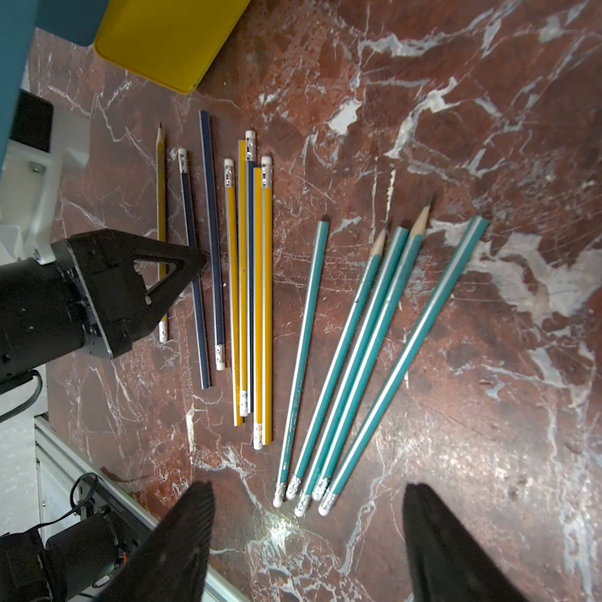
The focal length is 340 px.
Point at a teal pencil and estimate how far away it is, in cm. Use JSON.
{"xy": [476, 227], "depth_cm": 15.3}
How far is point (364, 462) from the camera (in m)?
0.204
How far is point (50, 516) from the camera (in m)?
0.567
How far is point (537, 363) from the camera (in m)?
0.148
